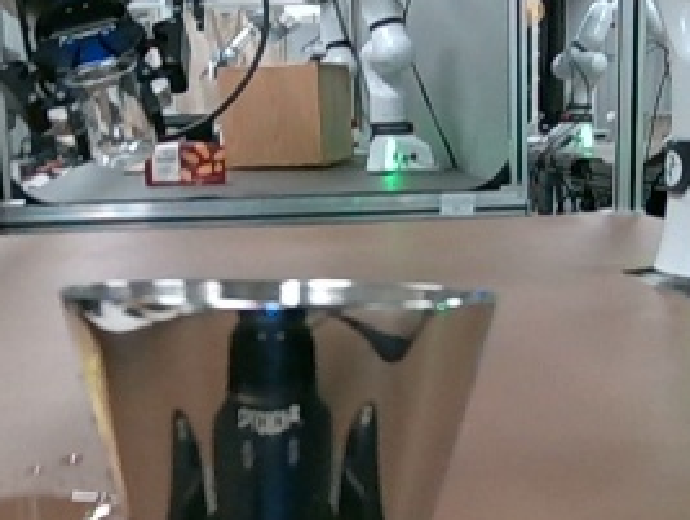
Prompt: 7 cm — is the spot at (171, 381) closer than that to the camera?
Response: Nope

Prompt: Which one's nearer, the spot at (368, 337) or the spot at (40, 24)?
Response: The spot at (368, 337)

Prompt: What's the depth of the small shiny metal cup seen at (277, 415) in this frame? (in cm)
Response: About 9.3 cm

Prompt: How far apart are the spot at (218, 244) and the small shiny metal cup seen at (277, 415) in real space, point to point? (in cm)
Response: About 136.7 cm

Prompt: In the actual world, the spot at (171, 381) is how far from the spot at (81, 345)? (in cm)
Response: About 1.5 cm

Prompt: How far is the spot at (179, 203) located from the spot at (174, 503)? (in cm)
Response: About 206.2 cm

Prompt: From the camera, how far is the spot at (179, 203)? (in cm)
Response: About 212.7 cm

